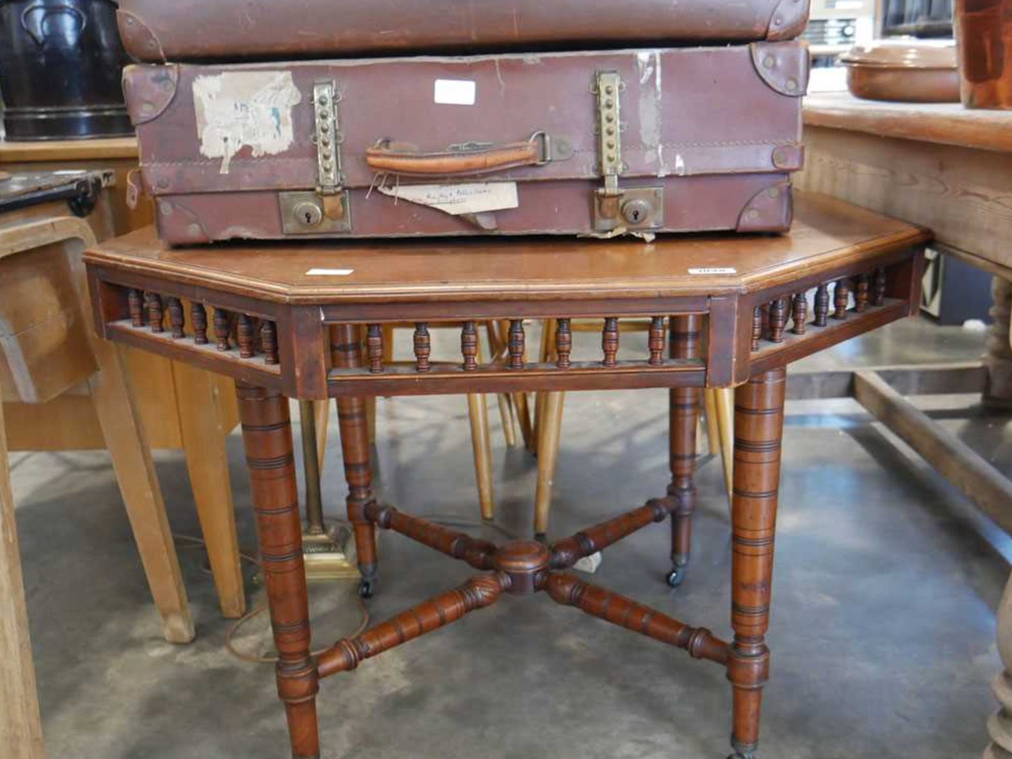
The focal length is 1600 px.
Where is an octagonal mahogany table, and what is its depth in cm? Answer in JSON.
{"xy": [512, 282], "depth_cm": 152.7}
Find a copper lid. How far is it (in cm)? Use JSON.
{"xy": [904, 54], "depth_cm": 213.3}
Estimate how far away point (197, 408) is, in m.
2.163
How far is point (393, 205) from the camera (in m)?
1.703
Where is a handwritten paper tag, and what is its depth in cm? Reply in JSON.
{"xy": [459, 197], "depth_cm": 168.7}
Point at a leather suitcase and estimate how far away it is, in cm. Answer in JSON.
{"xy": [475, 146], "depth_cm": 165.9}
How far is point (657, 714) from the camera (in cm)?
198.1
